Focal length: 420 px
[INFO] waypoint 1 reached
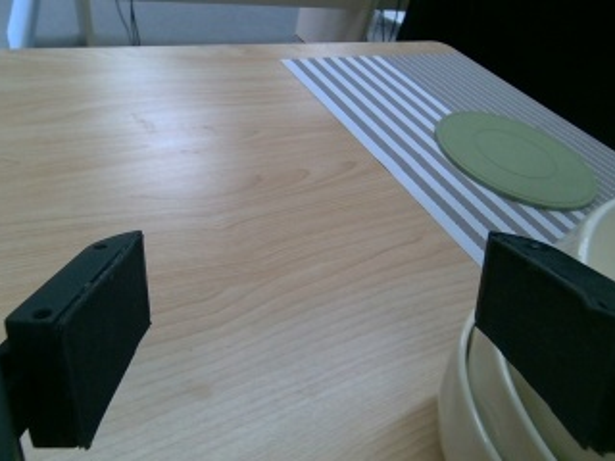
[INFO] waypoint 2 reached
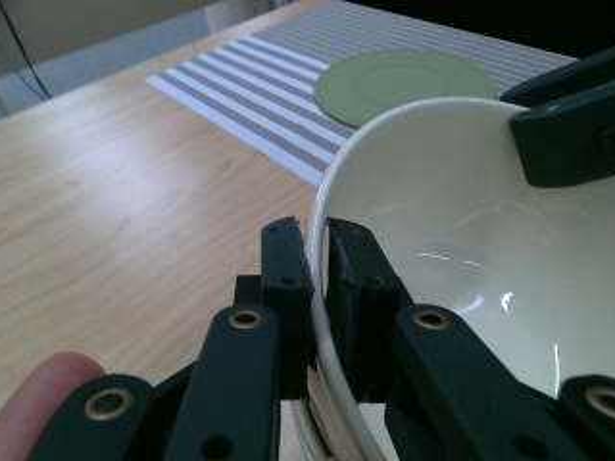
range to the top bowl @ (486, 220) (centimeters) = 15.1
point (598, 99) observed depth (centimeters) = 11.3
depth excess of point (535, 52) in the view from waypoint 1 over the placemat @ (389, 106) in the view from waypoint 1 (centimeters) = 69.5
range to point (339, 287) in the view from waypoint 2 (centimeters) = 8.4
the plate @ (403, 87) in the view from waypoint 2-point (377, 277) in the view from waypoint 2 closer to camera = point (377, 277) in the view from waypoint 2
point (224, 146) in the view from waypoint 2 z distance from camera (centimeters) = 34.9
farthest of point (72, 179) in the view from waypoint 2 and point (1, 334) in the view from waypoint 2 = point (72, 179) in the view from waypoint 2
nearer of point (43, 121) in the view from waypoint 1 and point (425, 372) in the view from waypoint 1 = point (425, 372) in the view from waypoint 1
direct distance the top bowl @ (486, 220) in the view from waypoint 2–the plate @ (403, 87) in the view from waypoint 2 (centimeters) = 27.4
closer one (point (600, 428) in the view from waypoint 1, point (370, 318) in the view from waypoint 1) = point (600, 428) in the view from waypoint 1
